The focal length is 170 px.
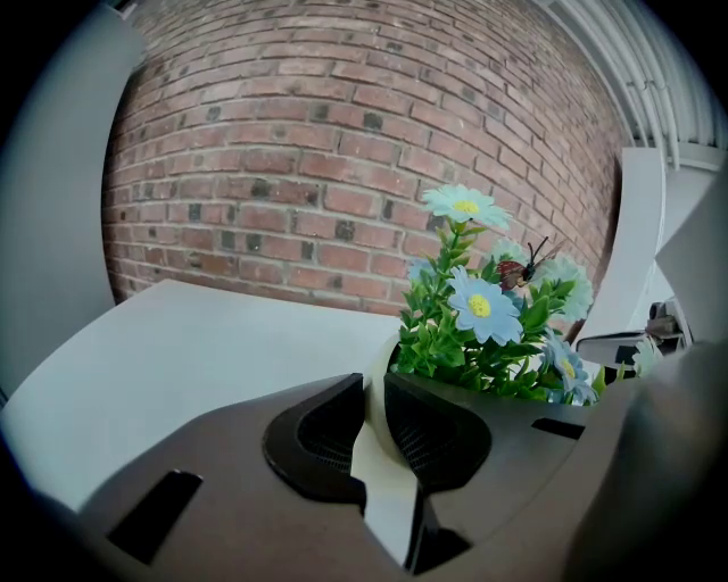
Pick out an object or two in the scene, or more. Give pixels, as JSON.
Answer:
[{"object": "flowers", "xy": [482, 318]}]

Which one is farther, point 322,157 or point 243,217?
point 243,217

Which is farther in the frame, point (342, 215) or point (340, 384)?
point (342, 215)

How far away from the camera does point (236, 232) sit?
1.012 ft

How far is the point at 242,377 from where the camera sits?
0.568ft

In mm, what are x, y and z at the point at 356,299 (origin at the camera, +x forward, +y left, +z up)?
(404, 26, -21)

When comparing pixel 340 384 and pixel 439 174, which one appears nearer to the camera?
pixel 340 384

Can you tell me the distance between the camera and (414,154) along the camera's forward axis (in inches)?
11.44

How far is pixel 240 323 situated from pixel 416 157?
0.463m

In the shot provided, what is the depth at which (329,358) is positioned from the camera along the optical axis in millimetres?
246

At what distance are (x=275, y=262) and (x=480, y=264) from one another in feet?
1.646

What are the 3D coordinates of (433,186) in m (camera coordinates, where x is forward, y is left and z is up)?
(0.322, -0.142, 0.222)

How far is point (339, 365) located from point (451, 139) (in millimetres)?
493

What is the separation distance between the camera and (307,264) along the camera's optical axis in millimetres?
358

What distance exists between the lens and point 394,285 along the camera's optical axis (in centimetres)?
40.2

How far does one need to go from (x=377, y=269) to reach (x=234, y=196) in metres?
0.348

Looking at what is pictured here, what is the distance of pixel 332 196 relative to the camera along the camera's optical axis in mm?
310

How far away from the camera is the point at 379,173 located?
301mm
